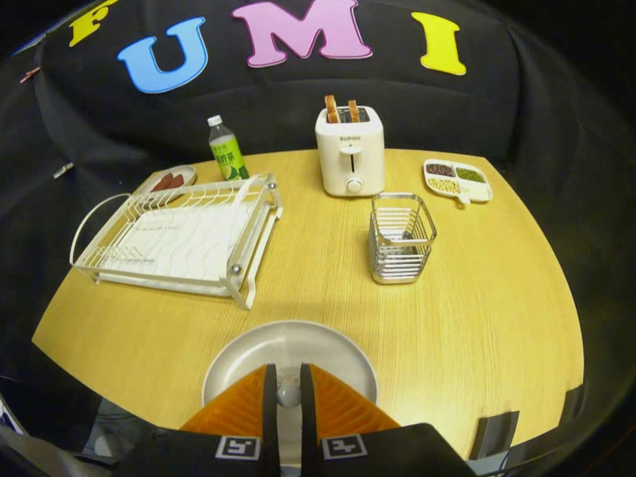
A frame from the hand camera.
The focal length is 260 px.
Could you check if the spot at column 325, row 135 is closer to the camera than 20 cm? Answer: Nope
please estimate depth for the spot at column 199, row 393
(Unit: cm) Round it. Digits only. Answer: 24
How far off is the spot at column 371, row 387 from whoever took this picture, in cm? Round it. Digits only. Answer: 22
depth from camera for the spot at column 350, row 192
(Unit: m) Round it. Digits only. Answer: 0.49
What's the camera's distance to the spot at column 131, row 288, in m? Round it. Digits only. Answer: 0.40
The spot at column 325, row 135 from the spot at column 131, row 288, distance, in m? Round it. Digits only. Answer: 0.49
